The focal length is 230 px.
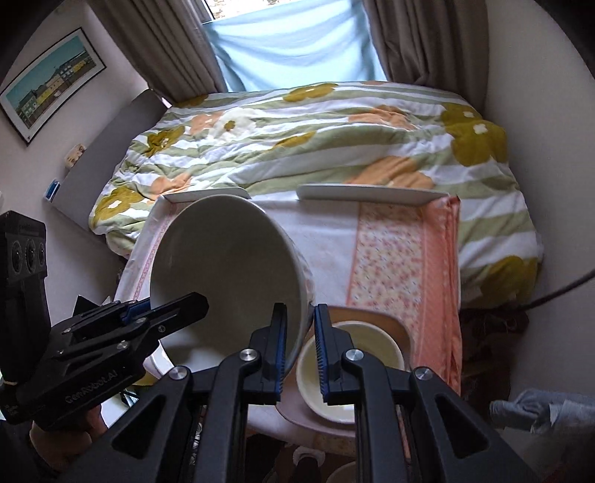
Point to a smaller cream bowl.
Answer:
[379,350]

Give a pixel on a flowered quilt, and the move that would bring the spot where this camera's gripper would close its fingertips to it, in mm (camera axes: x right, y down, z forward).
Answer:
[315, 141], offset (54, -389, 526)

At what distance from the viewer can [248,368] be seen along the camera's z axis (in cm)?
7.2

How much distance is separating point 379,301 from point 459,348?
0.132m

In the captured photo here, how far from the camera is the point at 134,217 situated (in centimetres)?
74.9

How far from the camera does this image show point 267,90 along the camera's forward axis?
1157mm

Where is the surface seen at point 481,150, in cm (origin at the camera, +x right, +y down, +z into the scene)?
(56.1, -31.6, 47.3)

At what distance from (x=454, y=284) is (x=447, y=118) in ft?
2.653

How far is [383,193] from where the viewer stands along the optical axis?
1.148 feet

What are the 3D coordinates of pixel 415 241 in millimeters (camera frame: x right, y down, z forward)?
(185, -19, 325)

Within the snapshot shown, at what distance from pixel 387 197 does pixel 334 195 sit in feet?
0.298

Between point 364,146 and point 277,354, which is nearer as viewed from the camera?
point 277,354

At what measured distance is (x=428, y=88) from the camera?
0.808m

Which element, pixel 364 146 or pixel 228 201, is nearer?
pixel 228 201

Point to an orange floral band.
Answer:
(390, 260)

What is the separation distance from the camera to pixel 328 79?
1116 millimetres

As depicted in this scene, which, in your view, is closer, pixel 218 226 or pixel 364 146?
pixel 218 226

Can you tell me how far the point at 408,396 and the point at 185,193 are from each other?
55.5 centimetres

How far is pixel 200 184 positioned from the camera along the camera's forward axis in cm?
83.5

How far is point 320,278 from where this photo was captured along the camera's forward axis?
0.340 meters
